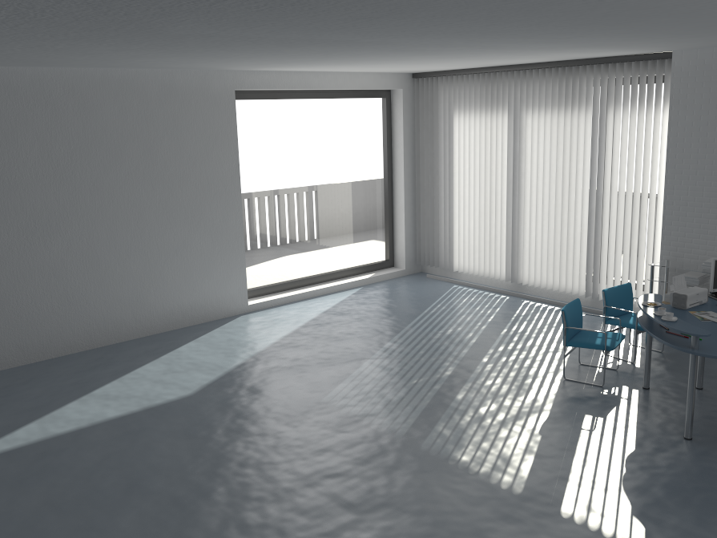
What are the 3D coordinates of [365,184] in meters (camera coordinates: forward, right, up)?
(11.21, 0.11, 1.33)

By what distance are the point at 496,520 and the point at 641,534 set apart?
2.93ft

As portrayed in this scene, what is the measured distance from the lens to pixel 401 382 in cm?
707

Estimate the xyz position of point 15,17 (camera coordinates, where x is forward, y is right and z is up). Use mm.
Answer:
(3876, -1880, 1379)

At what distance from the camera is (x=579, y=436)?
581 centimetres

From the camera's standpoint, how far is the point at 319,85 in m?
9.94

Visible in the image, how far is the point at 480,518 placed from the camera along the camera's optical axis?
15.4ft

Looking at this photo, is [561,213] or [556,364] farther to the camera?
[561,213]

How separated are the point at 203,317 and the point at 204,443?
141 inches

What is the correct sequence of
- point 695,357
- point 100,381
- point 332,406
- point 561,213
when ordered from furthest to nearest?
point 561,213, point 100,381, point 332,406, point 695,357

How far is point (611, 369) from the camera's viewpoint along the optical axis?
7247mm

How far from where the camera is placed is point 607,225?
9.07 metres

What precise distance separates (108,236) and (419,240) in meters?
5.13

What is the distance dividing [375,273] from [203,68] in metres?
4.32

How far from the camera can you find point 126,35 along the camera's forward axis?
4.89 meters

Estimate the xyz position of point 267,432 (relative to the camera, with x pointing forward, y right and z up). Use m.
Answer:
(6.04, -0.78, -1.39)

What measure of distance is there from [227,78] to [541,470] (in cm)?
617

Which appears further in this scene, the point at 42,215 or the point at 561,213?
the point at 561,213

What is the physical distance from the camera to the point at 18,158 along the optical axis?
753 centimetres

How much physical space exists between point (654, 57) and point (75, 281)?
7.12 meters

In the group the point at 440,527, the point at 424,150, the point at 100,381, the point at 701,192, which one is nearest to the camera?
the point at 440,527

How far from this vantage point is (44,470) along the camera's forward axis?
18.1 ft
